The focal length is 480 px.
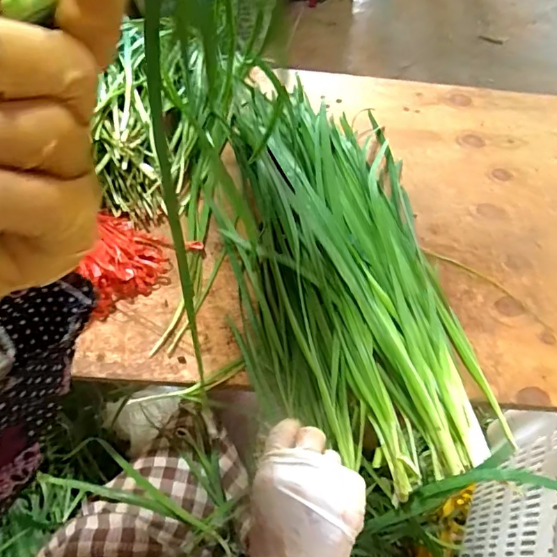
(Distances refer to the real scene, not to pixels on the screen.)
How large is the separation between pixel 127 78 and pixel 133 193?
0.122 m

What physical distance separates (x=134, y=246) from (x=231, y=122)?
0.700 ft

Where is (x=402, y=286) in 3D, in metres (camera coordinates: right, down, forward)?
(0.115, 0.007, 0.441)

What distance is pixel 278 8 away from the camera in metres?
1.909

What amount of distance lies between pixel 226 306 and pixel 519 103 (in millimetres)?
529

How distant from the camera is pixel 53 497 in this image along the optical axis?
30.40 inches

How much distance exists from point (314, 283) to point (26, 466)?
263 mm

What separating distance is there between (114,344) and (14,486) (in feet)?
0.618

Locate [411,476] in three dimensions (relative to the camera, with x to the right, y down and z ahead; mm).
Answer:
(101, 151, 363)

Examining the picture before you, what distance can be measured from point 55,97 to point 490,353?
45.9cm

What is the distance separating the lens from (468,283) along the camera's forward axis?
0.517 meters

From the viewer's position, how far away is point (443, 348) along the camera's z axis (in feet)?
1.421

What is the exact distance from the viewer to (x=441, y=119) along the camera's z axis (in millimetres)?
659

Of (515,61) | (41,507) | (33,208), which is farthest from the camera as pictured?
(515,61)

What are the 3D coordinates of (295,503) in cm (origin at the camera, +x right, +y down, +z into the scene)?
(1.1, 14.8, 31.3)

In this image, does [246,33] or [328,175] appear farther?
[246,33]

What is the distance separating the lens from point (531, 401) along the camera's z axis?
17.87 inches

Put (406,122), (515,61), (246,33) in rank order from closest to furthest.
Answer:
(406,122)
(246,33)
(515,61)

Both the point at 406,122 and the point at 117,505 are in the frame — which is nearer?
the point at 117,505

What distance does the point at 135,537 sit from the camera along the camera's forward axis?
45.3 cm

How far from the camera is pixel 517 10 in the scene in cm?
199.7

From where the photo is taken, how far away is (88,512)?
18.86 inches
